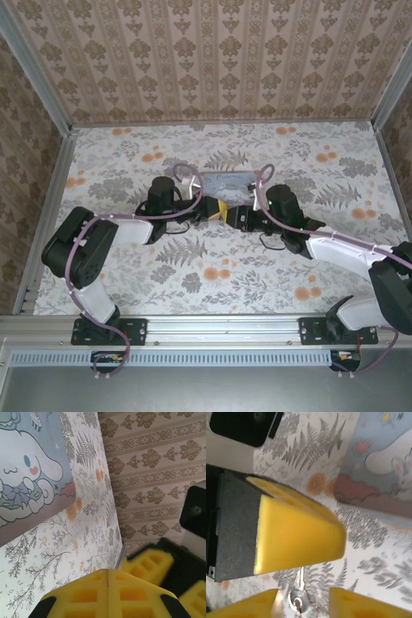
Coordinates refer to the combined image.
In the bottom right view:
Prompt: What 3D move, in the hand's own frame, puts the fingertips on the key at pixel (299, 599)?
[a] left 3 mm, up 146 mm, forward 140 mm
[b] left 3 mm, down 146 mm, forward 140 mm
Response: [b] left 3 mm, down 146 mm, forward 140 mm

